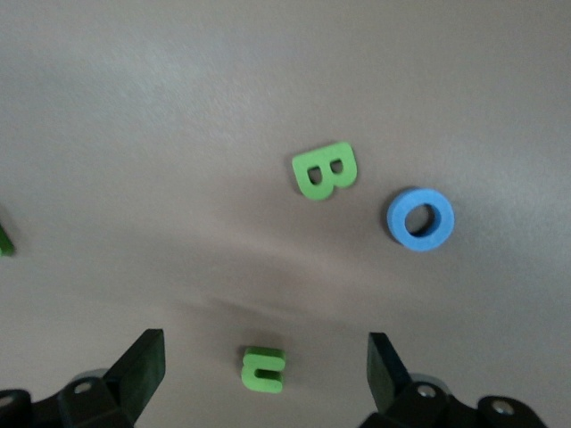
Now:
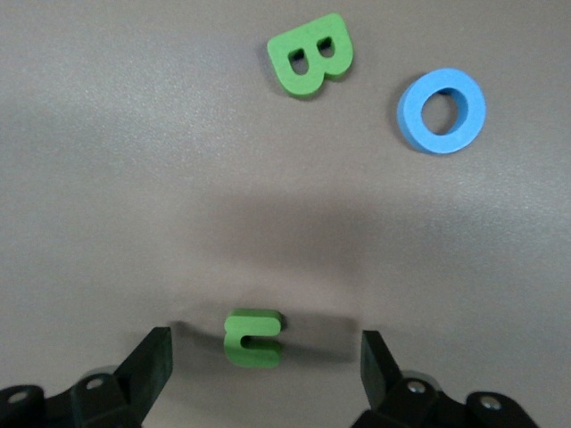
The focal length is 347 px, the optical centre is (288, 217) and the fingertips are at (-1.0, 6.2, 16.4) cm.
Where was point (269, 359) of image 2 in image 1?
[275, 386]
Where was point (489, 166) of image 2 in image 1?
[453, 263]
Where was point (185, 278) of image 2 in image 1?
[208, 324]
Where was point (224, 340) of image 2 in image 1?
[242, 370]
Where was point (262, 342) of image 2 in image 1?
[270, 373]
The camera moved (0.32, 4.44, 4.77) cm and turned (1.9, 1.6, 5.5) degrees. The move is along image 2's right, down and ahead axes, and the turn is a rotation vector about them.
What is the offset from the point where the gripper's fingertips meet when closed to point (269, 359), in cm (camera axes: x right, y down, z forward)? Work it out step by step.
Match in image 1: (275, 386)
Lens distortion: small
With the camera's turn undone = (275, 386) rotated by (-1.9, -1.6, -5.5) degrees = (282, 402)
Shift in y = 402 - 359 = 43 px
Pixels from centre = 402 - 217 = 185 px
Depth = (focal length * move down - pixels from centre * move ahead) / shift = (347 * 4.44 - 185 * 4.77) / 43 = (1540.68 - 882.45) / 43 = 658.23 / 43 = 15.3 cm
Right of the camera = (x - centre x) * depth / focal length = (269 - 288) * 15.3 / 347 = -0.8 cm
Down from the camera = (y - centre y) * depth / focal length = (359 - 217) * 15.3 / 347 = 6.3 cm
From the fingertips = (right, down, depth) - fingertips = (-0.8, 6.3, 15.3) - (-1.0, 6.2, 16.4) = (0.2, 0.1, -1.1) cm
Between the fingers? yes
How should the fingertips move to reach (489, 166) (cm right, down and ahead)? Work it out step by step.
Match in image 1: (453, 263)
Lens distortion: small
With the camera's turn undone = (453, 263) rotated by (-1.9, -1.6, -5.5) degrees = (446, 259)
Shift in y = 259 - 166 = 93 px
Pixels from centre = 259 - 217 = 42 px
Depth = (focal length * move down - pixels from centre * move ahead) / shift = (347 * 4.44 - 42 * 4.77) / 93 = (1540.68 - 200.34) / 93 = 1340.34 / 93 = 14.4 cm
Right of the camera = (x - centre x) * depth / focal length = (489 - 288) * 14.4 / 347 = 8.3 cm
Down from the camera = (y - centre y) * depth / focal length = (166 - 217) * 14.4 / 347 = -2.1 cm
From the fingertips = (right, down, depth) - fingertips = (8.3, -2.1, 14.4) - (-1.0, 6.2, 16.4) = (9.3, -8.3, -2.0) cm
Between the fingers? no
